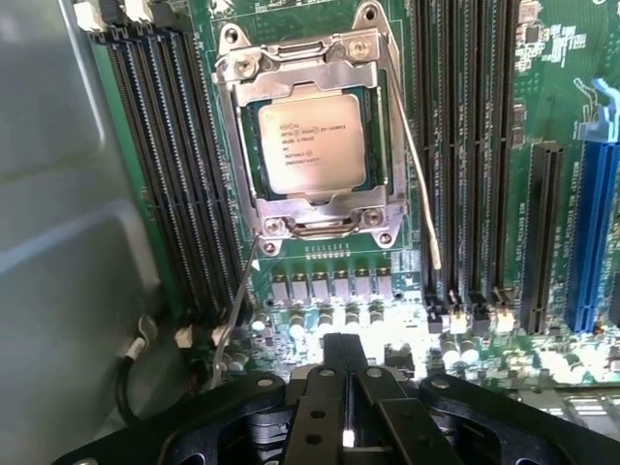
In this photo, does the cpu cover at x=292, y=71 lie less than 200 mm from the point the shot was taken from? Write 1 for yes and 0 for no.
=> 1
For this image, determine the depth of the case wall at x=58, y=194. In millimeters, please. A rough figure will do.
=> Around 144 mm.
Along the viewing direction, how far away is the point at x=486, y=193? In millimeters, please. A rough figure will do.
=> Around 166 mm.
